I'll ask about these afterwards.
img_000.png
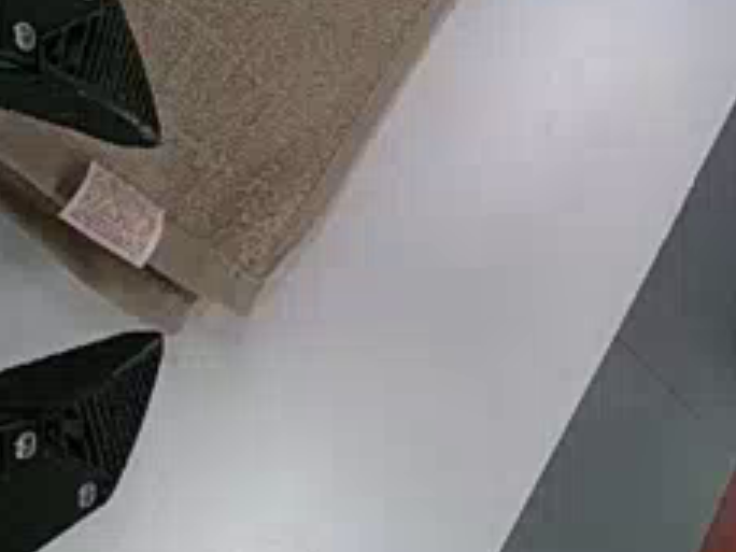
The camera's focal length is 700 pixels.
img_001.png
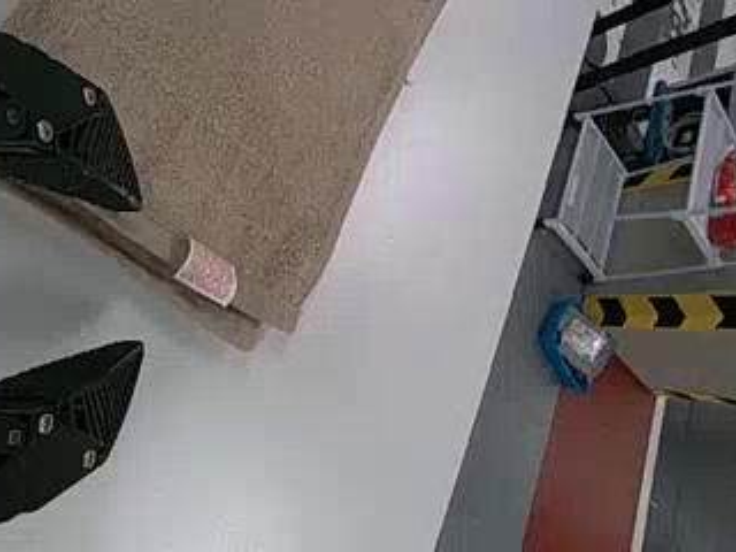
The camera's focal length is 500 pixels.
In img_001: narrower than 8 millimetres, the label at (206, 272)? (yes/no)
no
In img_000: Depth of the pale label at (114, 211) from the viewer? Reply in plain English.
The pale label at (114, 211) has a depth from the camera of 200 millimetres.
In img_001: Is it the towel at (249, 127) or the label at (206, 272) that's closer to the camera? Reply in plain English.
When the towel at (249, 127) and the label at (206, 272) are compared by distance to the camera, the closer is the label.
